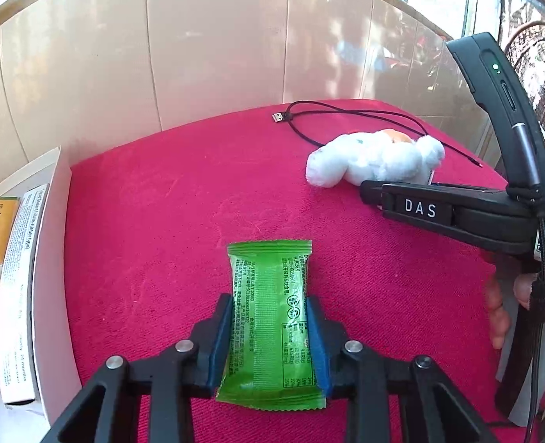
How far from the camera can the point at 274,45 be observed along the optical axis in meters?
0.289

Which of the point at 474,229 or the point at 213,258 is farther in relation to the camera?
the point at 213,258

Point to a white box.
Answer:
(43, 286)

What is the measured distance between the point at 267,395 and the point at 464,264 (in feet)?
0.593

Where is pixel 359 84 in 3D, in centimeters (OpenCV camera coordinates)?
(18.1, -28.9, 42.1)

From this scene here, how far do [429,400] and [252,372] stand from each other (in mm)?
73

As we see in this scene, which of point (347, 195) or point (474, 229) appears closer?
point (474, 229)

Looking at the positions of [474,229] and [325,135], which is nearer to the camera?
[474,229]

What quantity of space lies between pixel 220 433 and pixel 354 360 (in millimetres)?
74

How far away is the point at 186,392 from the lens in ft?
0.190

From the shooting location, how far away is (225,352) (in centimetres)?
8.4

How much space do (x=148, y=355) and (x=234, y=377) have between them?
5.3cm

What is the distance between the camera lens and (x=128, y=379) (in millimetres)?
57

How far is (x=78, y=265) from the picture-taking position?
136mm

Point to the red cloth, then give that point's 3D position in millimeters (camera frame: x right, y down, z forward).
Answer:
(155, 227), at (-88, 4, 165)

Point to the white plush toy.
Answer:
(373, 161)

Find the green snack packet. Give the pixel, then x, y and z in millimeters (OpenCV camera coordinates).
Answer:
[270,317], at (-1, 45, 107)

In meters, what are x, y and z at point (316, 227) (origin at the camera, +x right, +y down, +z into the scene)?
(0.032, 0.004, 0.172)

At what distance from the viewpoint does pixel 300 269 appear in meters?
0.128

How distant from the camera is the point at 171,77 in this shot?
0.817ft

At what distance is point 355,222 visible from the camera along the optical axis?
0.177 meters
